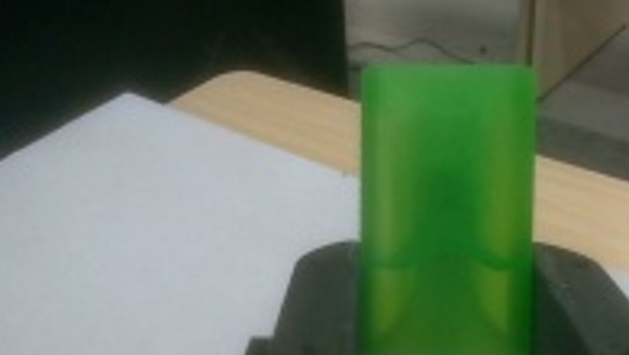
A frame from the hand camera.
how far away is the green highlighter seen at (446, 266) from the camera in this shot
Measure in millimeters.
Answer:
Roughly 79 mm
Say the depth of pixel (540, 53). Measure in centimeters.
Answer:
Roughly 166.0 cm
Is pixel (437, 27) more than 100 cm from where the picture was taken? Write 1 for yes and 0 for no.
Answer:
1
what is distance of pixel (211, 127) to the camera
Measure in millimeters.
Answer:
Roughly 461 mm
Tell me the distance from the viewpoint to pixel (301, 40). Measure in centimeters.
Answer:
Roughly 132.7 cm
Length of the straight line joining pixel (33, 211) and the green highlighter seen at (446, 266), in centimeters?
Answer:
Roughly 37.1 cm
